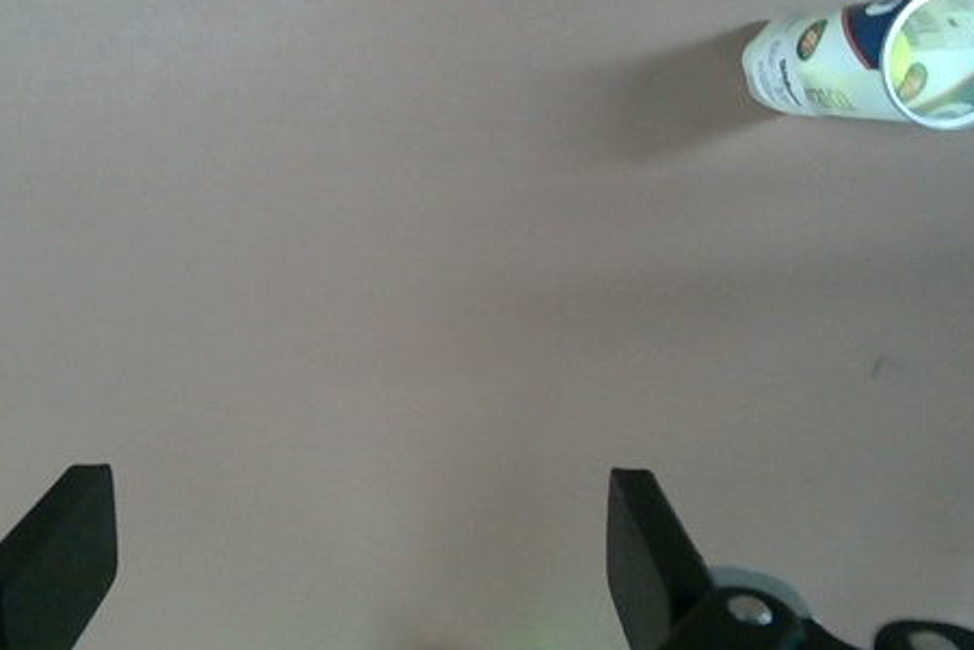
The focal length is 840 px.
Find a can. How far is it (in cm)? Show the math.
Pixel: (933, 57)
Edge pixels: (872, 1), (898, 119)
Span in pixels = √((898 − 872)² + (119 − 1)²) = 121 px
True span ≈ 7.2 cm
Depth = focal length × true span / span in pixels = 840 × 7.2 / 121 = 50.0 cm
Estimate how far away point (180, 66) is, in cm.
65.1
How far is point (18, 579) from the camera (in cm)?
11.5
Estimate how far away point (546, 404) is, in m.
0.69
